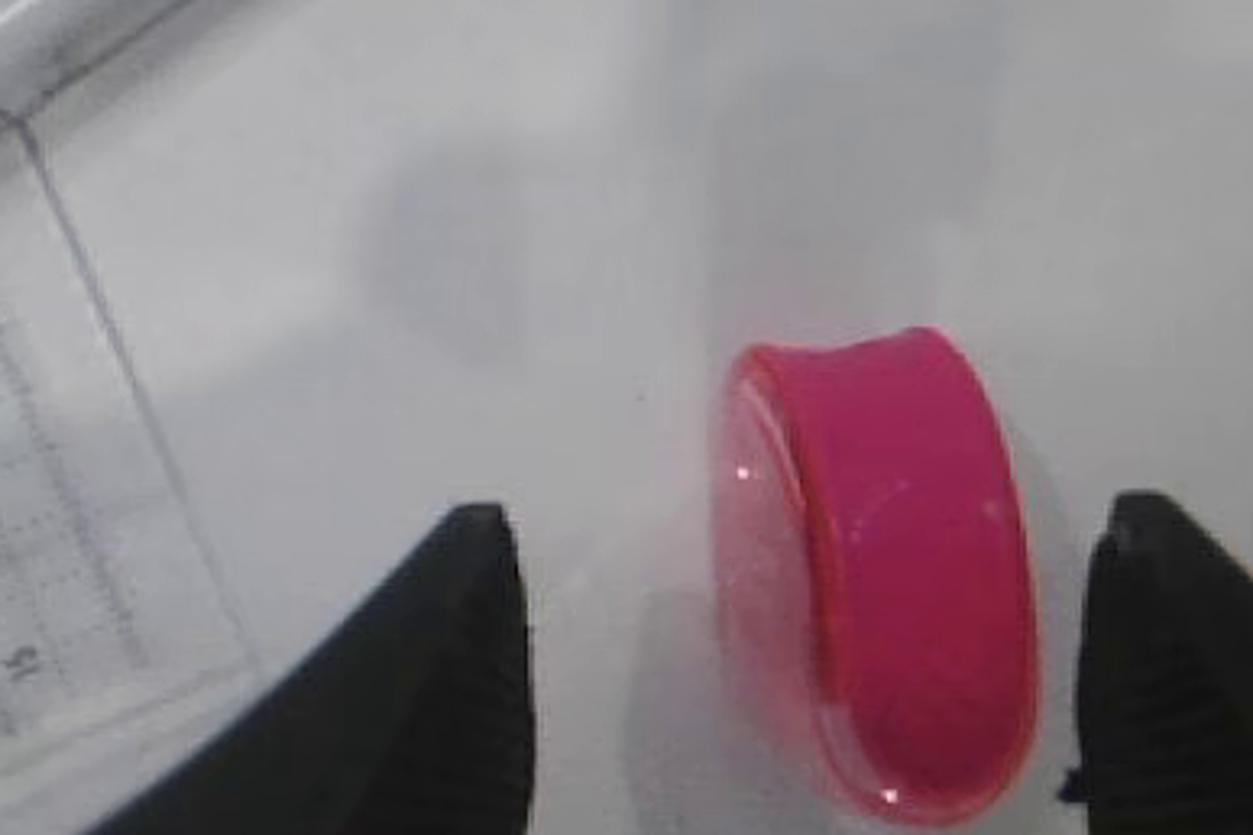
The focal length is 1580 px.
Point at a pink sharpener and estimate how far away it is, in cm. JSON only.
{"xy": [869, 532], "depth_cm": 12.4}
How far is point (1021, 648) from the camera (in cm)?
12.5
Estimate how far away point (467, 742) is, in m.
0.098
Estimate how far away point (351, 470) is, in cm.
14.4
